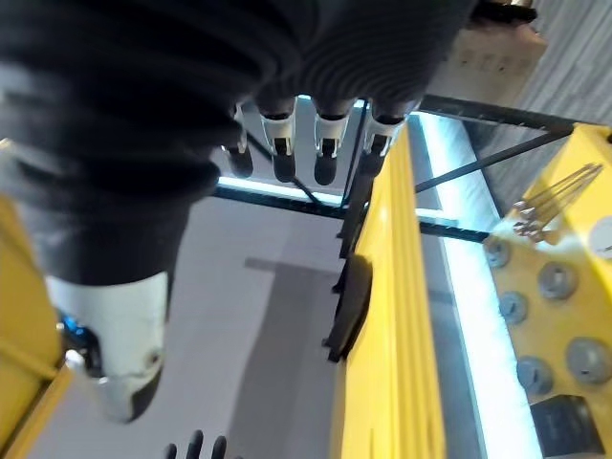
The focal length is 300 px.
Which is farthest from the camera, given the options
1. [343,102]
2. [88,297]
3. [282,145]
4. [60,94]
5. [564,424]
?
[564,424]

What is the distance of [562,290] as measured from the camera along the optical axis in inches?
21.51

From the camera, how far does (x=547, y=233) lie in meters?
0.613

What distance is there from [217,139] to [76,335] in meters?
0.069

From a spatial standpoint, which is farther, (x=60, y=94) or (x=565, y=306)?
(x=565, y=306)

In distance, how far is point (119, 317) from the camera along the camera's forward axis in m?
0.086

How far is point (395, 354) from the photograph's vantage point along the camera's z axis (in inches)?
10.89

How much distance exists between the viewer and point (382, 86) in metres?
0.086

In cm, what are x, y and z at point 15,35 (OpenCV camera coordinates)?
(-4.8, -3.6, 5.0)

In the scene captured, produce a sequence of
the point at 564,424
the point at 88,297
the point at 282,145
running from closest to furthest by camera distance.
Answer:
the point at 88,297, the point at 282,145, the point at 564,424

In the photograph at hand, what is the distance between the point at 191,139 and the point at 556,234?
0.753 meters

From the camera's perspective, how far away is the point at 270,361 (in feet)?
2.899

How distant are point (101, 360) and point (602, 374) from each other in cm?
65.1

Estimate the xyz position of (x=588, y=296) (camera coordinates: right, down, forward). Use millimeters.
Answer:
(493, 88, 496)

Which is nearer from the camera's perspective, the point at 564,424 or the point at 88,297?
the point at 88,297

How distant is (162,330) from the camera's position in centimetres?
10.3

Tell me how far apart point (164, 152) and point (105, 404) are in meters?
0.094

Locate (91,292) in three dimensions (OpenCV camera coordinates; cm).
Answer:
(-5.2, 1.2, 7.8)

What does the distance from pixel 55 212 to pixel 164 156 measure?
1.05 inches

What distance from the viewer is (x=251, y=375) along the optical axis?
0.862 meters

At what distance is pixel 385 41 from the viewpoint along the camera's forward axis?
0.072 metres

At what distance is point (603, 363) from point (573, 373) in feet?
0.194

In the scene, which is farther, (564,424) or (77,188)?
(564,424)
